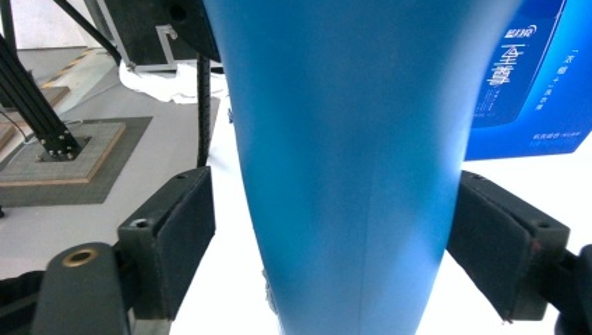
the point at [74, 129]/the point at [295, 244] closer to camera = point at [295, 244]
